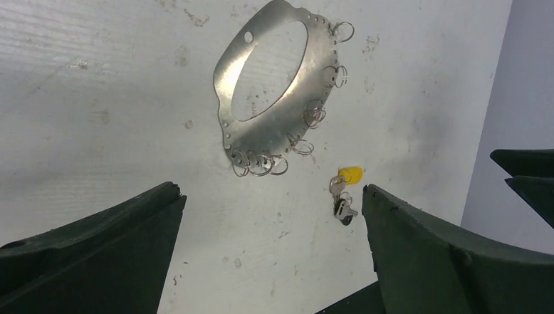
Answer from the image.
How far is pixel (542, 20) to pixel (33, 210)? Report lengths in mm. 953 mm.
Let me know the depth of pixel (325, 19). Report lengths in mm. 307 mm.
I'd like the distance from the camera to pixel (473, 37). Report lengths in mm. 567 mm.
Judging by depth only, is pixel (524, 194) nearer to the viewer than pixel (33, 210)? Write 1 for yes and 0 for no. 0
